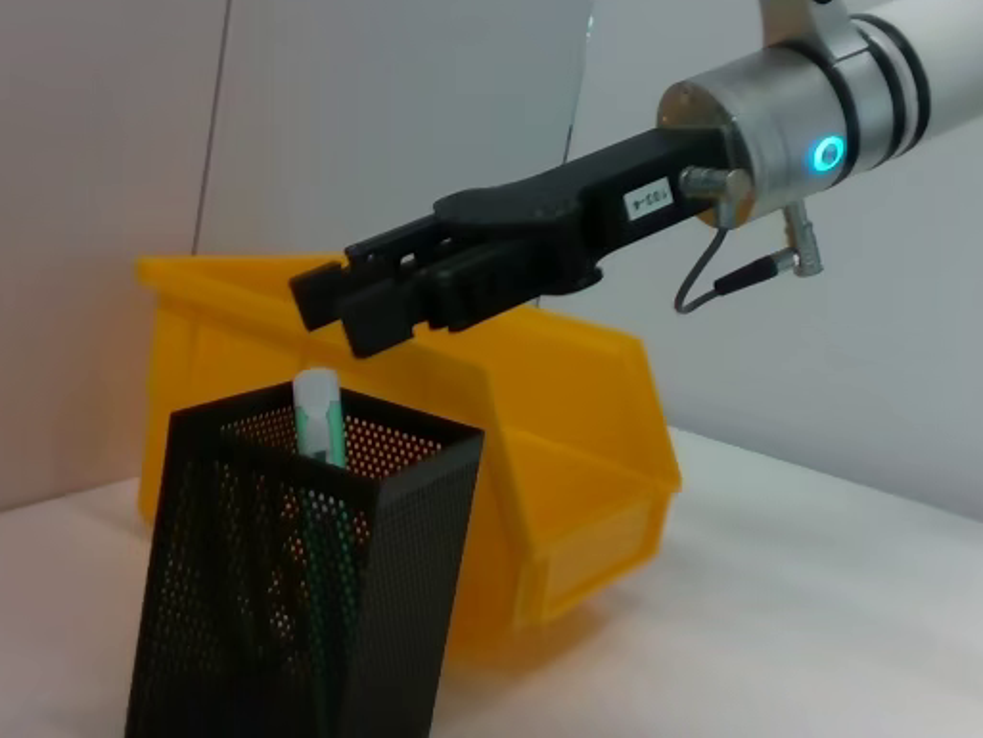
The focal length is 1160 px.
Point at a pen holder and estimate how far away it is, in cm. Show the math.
Pixel: (297, 602)
Edge pixels: (153, 551), (452, 597)
Size in pixels = √((452 − 153)² + (597 − 551)²) = 303 px
Physical size ≈ 9.3 cm
Depth = focal length × physical size ÷ size in pixels = 1160 × 9.3 ÷ 303 = 35.6 cm
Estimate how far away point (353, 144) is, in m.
0.677
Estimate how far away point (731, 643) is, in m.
0.520
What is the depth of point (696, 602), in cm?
55.7
